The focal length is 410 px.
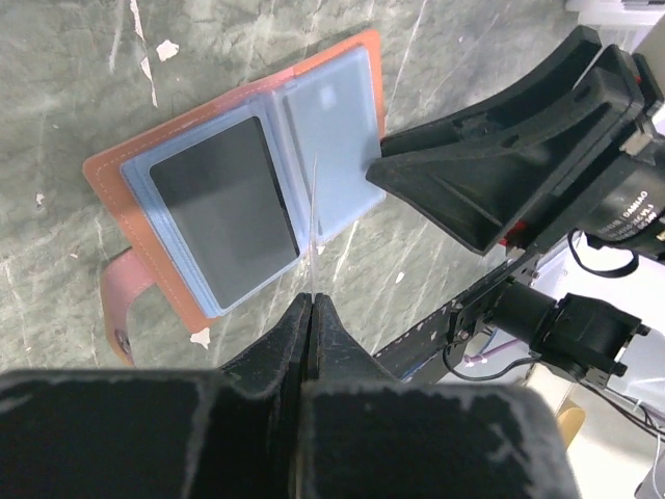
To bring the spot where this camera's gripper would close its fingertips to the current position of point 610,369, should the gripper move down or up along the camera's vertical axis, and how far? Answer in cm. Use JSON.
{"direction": "down", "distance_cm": 9.4}

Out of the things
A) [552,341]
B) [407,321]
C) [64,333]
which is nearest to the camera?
[64,333]

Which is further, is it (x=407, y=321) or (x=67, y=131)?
(x=407, y=321)

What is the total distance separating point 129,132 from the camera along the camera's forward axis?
0.520 ft

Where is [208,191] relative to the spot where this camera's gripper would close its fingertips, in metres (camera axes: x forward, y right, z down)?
(0.032, -0.056, -0.046)

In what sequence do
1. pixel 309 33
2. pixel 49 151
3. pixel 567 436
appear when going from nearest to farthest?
1. pixel 49 151
2. pixel 309 33
3. pixel 567 436

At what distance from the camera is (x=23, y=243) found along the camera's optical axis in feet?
0.49

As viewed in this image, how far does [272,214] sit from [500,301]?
1.213ft

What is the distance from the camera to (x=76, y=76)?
14.0cm

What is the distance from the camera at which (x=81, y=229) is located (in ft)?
0.53

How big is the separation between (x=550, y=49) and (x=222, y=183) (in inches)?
13.39

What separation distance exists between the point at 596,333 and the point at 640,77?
0.31 m

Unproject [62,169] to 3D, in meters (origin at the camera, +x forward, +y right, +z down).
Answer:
(0.148, -0.099, -0.030)

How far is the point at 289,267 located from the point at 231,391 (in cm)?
19.5

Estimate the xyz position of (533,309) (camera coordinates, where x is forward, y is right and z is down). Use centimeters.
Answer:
(46.2, 23.1, 6.5)

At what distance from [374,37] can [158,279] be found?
0.17 meters

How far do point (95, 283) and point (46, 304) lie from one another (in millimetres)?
19

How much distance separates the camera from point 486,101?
222mm

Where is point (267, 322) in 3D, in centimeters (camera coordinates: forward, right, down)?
(25.7, -4.0, 4.4)

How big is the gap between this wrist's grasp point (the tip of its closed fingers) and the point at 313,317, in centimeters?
3.6

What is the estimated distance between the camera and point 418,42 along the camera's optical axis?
24.7 cm

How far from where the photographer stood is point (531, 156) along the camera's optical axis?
0.18m

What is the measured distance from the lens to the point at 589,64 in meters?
0.19

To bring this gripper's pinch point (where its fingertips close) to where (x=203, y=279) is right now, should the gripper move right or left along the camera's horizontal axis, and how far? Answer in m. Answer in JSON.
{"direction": "left", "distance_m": 0.065}

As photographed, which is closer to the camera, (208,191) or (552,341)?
(208,191)

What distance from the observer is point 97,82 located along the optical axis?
0.14 m

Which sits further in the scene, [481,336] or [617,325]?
[481,336]
